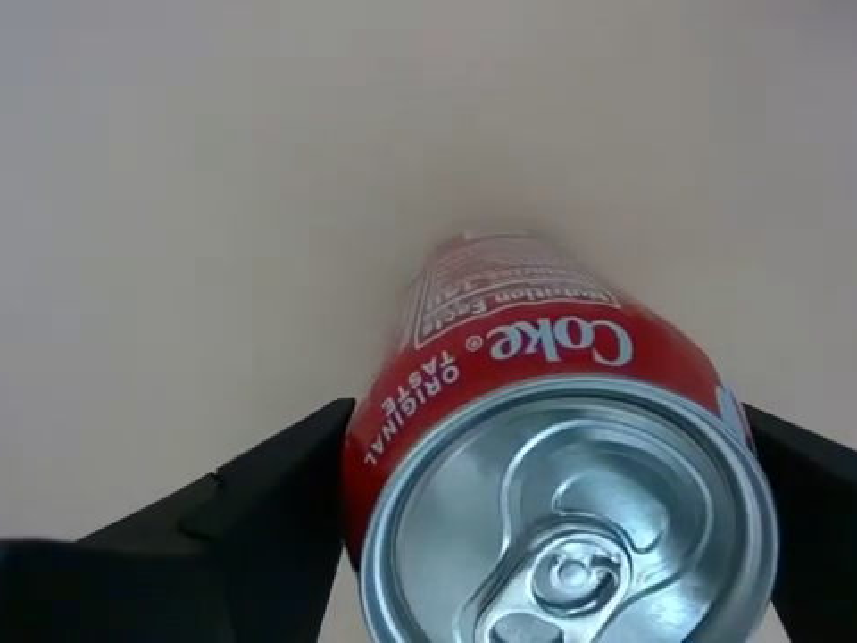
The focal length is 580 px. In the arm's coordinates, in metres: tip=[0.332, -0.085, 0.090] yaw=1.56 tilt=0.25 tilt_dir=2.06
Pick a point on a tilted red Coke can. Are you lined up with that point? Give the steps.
Tilted red Coke can: pixel (561, 518)
Where the gripper would land: (539, 428)
Gap right in the picture ≈ -0.008 m, ignoring height (the point only appears right of the landing spot because of the viewpoint)
Gap up in the picture ≈ 0.003 m
Picture right, in the arm's axes = (cos(yaw), sin(yaw)) = (cos(1.56), sin(1.56)) = (0.011, 1.000)
Picture up, in the arm's axes = (-sin(yaw), cos(yaw)) = (-1.000, 0.011)
Move = gap right · picture right + gap up · picture up = -0.008 · (0.011, 1.000) + 0.003 · (-1.000, 0.011) = (-0.003, -0.008) m
Target = tip + move = (0.332, -0.085) + (-0.003, -0.008) = (0.329, -0.093) m
Length of the move = √((-0.003)² + (-0.008)²) = 0.009 m
Lined up (within 0.02 m)? 0.009 < 0.02, so yes
